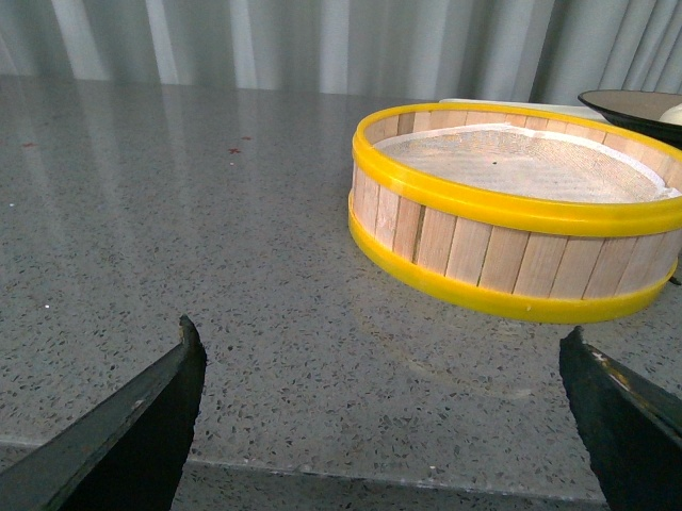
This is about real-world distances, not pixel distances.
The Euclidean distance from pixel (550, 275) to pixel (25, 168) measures 44.0 cm.
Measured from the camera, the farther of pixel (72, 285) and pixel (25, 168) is pixel (25, 168).
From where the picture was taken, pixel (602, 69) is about 68.5 cm away.
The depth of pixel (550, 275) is 21.0 cm.
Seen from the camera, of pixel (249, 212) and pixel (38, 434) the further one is pixel (249, 212).
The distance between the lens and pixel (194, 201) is 33.7 cm.
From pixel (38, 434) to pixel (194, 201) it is 21.3 cm.
